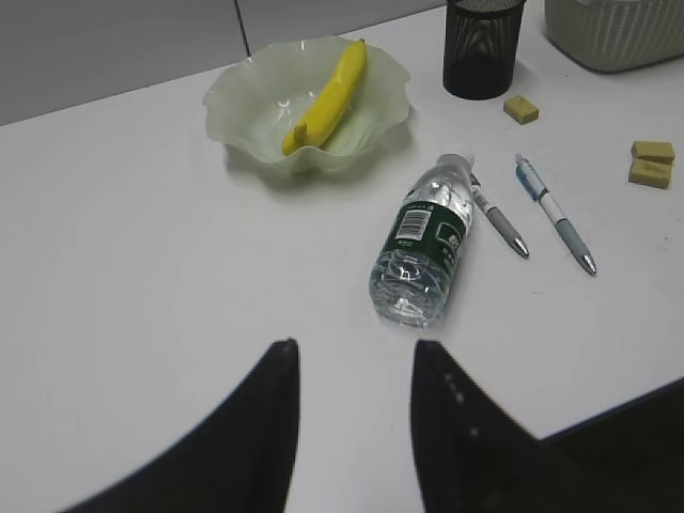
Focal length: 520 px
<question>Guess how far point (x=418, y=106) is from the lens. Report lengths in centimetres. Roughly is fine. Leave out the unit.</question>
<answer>59</answer>
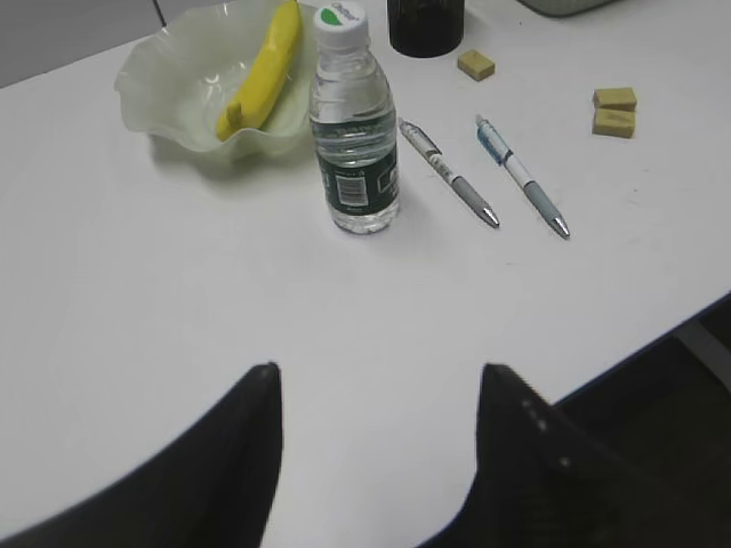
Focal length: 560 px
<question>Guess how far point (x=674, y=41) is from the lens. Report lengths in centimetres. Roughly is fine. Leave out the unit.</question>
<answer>55</answer>
